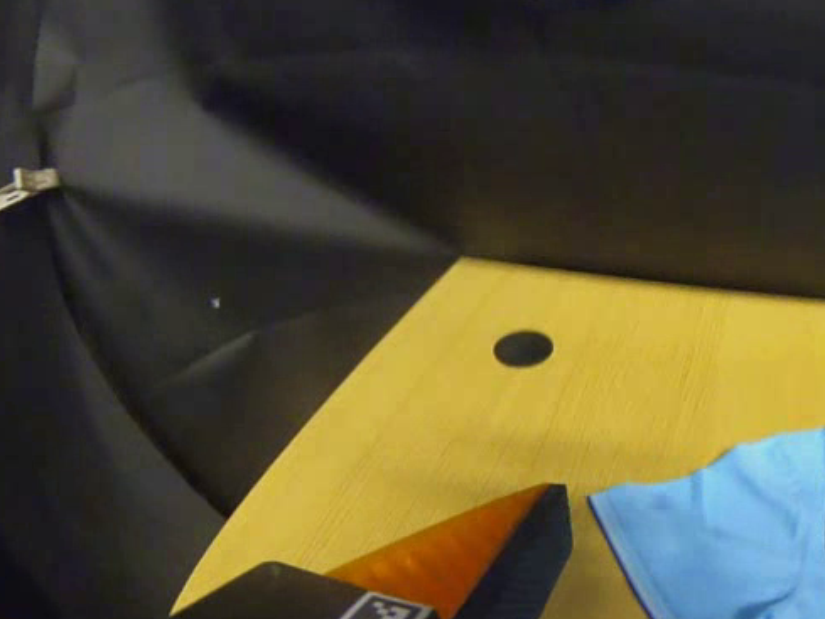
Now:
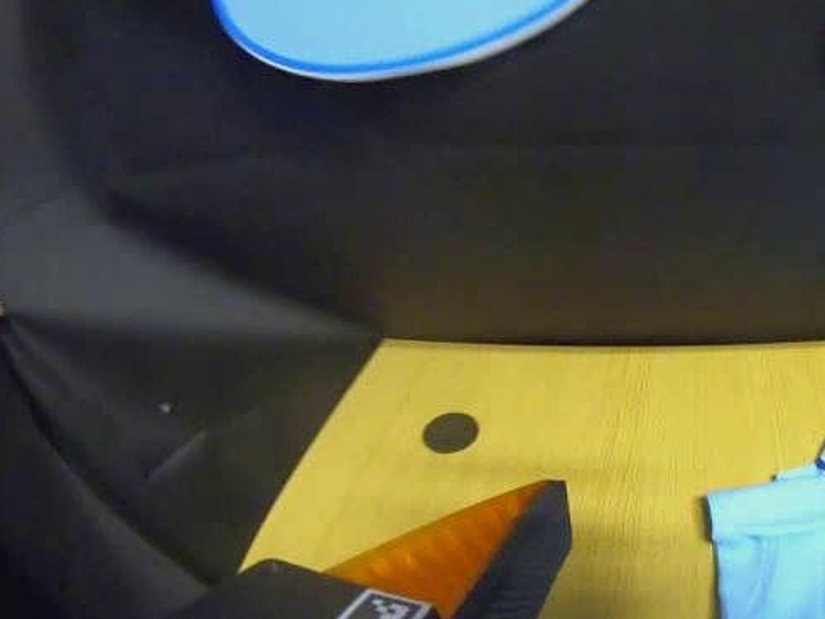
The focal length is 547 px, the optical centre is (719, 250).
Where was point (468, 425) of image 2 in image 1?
[541, 344]
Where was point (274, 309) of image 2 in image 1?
[355, 214]
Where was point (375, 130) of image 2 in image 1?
[523, 39]
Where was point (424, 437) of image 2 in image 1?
[494, 351]
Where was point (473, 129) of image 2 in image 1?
[622, 49]
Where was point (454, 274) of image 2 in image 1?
[559, 194]
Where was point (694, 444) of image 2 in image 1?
[765, 386]
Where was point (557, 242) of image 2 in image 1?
[672, 171]
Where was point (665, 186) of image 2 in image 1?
[788, 128]
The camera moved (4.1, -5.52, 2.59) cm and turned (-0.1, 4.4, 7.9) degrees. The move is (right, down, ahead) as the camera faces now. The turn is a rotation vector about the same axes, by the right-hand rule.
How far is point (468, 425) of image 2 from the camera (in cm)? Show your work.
Match in image 1: (541, 344)
Lens distortion: too large to triangulate
Depth ≈ 41.6 cm
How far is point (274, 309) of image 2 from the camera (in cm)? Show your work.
Match in image 1: (355, 214)
Lens distortion: too large to triangulate
Depth ≈ 40.4 cm
